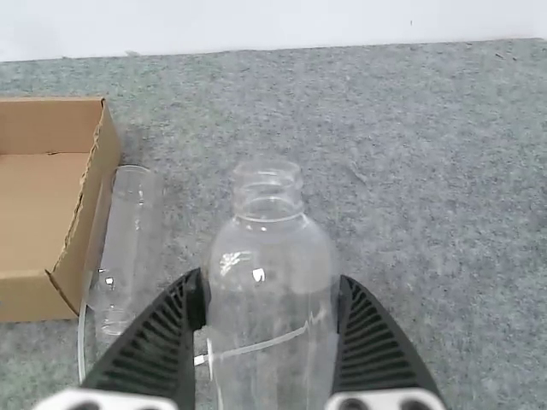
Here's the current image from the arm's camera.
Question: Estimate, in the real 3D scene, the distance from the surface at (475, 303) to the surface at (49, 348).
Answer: 259 mm

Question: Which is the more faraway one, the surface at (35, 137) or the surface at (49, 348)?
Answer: The surface at (35, 137)

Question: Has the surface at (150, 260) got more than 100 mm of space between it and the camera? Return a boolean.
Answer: True

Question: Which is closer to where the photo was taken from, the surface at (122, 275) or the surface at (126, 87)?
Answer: The surface at (122, 275)

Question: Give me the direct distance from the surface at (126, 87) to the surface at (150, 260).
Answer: 209 mm

